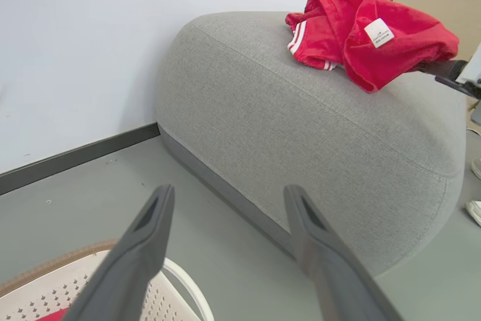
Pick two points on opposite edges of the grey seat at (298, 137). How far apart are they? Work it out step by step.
Real size ≈ 53.7 cm
Endpoints: (161, 77), (454, 205)
Size in the image = √((454 − 161)² + (205 − 77)²) = 320 px
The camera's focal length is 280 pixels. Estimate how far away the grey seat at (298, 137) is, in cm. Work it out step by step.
Depth = focal length × real size ÷ size in the image = 280 × 53.7 ÷ 320 = 47.0 cm
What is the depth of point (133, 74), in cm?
58.5
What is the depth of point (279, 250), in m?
0.610
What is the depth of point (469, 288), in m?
0.700
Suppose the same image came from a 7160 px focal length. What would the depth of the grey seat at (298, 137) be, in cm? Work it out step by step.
Depth = focal length × real size ÷ size in the image = 7160 × 53.7 ÷ 320 = 1201.5 cm
